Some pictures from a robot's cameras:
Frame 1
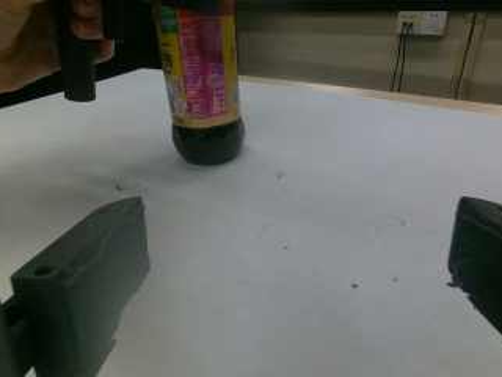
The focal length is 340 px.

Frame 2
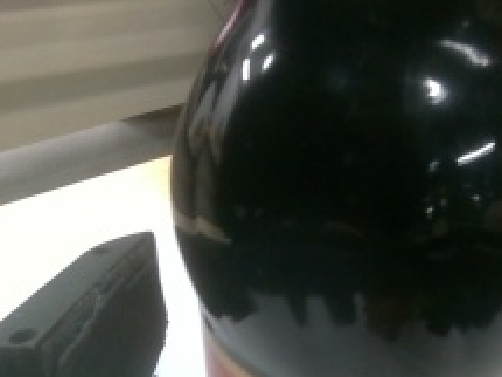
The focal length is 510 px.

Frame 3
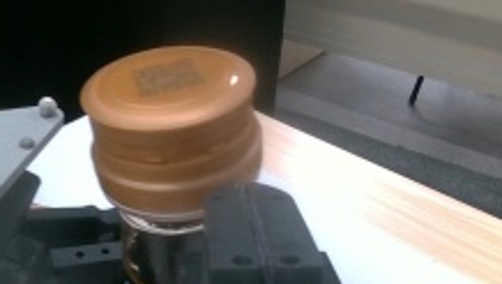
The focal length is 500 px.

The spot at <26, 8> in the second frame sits 136.3 cm from the camera.
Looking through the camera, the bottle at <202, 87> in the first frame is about 26.7 cm away.
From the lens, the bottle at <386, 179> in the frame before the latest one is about 4.7 cm away.
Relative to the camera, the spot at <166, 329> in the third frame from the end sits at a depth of 16.3 cm.
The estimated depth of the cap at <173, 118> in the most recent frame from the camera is 11.4 cm.
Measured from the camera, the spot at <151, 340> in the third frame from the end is 15.9 cm away.
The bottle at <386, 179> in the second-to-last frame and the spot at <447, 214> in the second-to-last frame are 0.7 cm apart.
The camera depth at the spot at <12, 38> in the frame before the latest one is 136.5 cm.
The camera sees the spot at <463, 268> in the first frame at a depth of 8.6 cm.
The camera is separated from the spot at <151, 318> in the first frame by 16.9 cm.
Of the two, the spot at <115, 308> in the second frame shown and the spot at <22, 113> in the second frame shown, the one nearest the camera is the spot at <115, 308> in the second frame shown.
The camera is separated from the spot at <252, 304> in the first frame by 17.1 cm.
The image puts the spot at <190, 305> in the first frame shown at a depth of 17.4 cm.
